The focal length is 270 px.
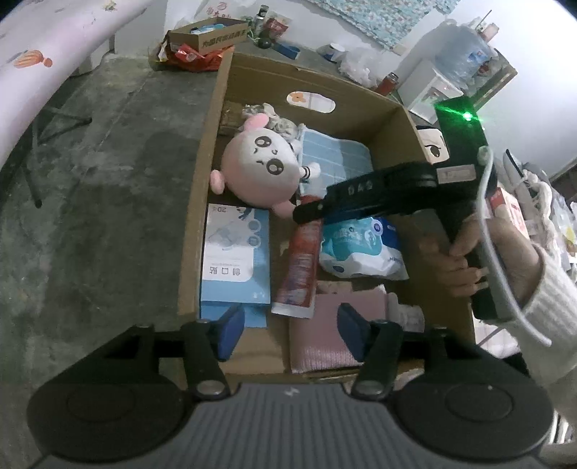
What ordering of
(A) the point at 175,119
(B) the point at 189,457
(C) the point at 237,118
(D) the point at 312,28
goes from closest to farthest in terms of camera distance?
1. (B) the point at 189,457
2. (C) the point at 237,118
3. (A) the point at 175,119
4. (D) the point at 312,28

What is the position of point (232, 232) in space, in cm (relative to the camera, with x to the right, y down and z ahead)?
(-6.1, -1.3, 27.6)

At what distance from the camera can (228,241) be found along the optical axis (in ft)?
0.89

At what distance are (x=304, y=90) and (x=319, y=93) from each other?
0.02m

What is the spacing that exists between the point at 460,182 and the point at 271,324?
22.3 centimetres

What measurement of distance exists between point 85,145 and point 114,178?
0.699 ft

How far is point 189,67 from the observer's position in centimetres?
92.6

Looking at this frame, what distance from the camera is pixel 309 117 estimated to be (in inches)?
15.14

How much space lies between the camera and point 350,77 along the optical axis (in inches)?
55.14

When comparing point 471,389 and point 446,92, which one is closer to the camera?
point 471,389

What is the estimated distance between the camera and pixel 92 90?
739 mm

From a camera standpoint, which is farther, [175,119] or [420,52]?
[420,52]

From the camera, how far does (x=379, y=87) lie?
1409mm

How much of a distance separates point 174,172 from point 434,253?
77.3cm

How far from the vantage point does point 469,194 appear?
0.534 feet

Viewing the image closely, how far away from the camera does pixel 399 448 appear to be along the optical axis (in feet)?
0.12

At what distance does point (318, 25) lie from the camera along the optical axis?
123.8cm

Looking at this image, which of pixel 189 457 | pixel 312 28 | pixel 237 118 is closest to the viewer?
pixel 189 457

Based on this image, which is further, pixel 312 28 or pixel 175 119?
pixel 312 28

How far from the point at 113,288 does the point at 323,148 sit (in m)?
0.60

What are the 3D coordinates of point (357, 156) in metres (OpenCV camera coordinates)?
(0.112, -0.147, 0.413)

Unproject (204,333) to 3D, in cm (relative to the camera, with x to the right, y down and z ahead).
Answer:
(-3.1, 3.2, 8.9)
